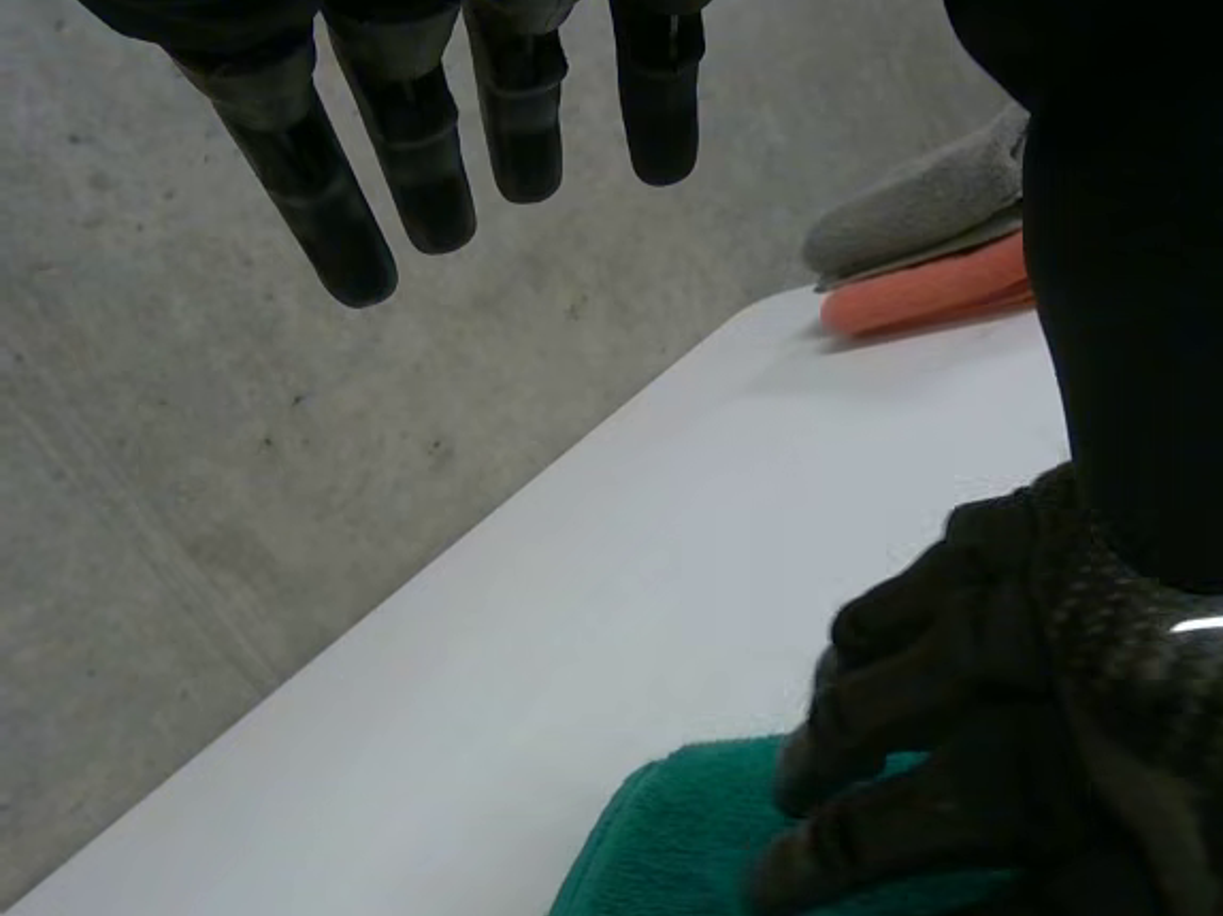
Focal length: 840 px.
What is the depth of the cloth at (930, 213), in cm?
59.2
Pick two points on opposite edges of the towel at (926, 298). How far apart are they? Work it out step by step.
Physical size ≈ 4.5 cm
Edges: (918, 266), (933, 324)
Size in the image = √((933 - 918)² + (324 - 266)²) = 60 px
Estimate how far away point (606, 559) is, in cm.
53.4
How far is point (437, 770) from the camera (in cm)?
41.0
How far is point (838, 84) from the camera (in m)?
1.143
